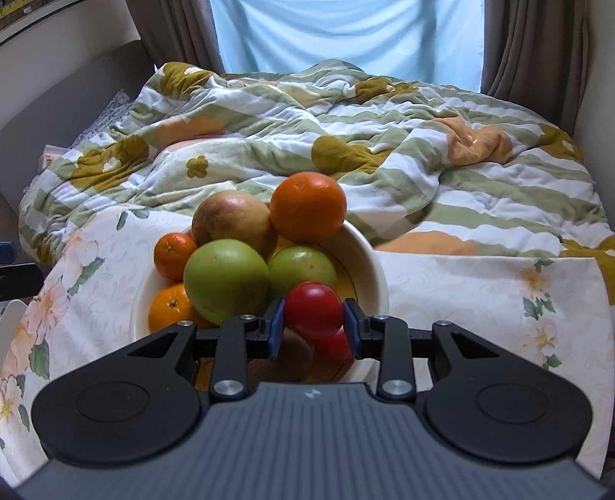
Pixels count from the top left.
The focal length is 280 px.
How far into the scene is the spot at pixel (178, 72), counting from the camera (inches)?
=> 34.3
How far into the scene is the spot at pixel (155, 58), counting from the camera (inches)?
=> 46.3
the depth at the spot at pixel (155, 79) (inches)?
=> 34.4
The spot at pixel (441, 180): more than 40 inches from the lens or not? Return a boolean.
=> False
Taking depth into account, what's the distance between the spot at pixel (155, 79) and the spot at pixel (352, 369) (inches)?
=> 46.5
depth from camera for the spot at pixel (216, 109)
Measure in inches.
=> 29.7
